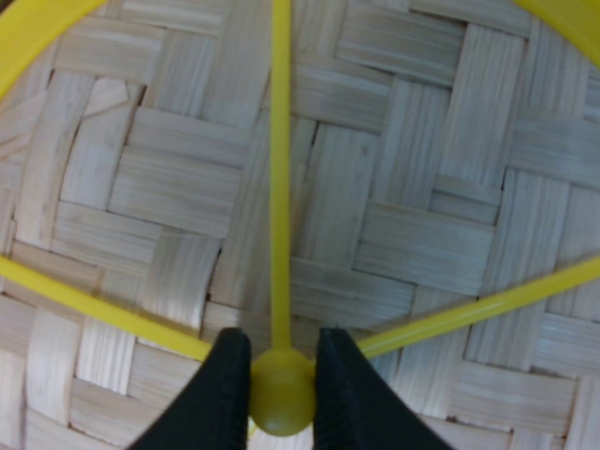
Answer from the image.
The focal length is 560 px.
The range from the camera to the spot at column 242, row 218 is 0.126m.
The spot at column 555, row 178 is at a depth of 0.121m.
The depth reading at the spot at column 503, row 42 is 0.124m.
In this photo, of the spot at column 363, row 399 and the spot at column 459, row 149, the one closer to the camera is the spot at column 363, row 399.
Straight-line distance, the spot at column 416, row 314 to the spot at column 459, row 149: 0.034m.
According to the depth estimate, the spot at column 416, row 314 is 0.113m from the camera.
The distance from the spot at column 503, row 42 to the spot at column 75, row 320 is 0.113m.
